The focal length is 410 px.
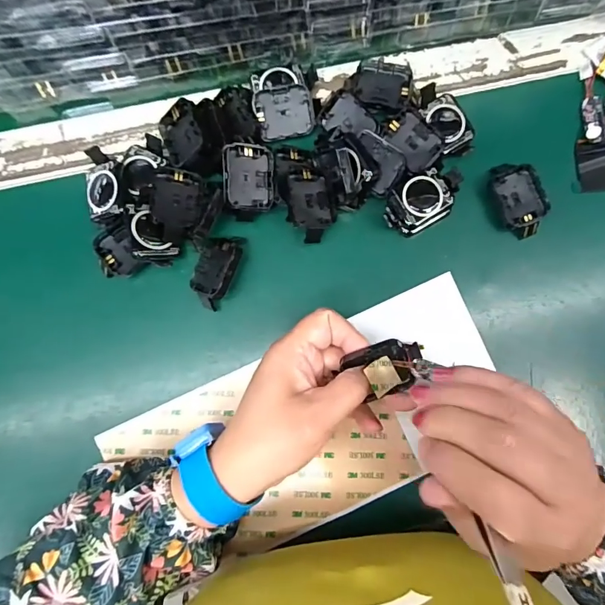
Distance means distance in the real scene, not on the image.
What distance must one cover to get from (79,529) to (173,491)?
0.06 meters

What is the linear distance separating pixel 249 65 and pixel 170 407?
25.4cm

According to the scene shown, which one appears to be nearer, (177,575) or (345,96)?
(177,575)

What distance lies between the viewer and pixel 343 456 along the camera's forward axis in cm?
28.6

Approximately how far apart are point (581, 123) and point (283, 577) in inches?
14.46

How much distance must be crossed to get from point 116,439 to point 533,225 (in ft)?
1.10

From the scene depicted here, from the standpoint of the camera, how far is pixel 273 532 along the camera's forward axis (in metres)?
0.28

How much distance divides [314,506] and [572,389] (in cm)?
20.7

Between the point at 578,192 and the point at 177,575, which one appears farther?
the point at 578,192

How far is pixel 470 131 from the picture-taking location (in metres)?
0.30

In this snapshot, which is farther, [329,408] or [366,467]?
[366,467]

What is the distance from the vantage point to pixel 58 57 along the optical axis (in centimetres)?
29.5

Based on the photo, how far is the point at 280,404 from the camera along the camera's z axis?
0.22 meters

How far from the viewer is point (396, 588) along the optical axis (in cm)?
20.2

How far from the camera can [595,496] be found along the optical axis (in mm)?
166

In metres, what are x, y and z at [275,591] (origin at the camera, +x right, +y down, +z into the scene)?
(-0.014, 0.150, 0.203)

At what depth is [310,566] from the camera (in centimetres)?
21.3

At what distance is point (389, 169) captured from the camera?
29.6 cm

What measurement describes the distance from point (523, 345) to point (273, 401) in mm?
191

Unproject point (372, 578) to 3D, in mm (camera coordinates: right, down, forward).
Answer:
(37, 148, 206)

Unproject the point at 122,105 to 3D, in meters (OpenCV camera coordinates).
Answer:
(-0.131, -0.142, 0.323)
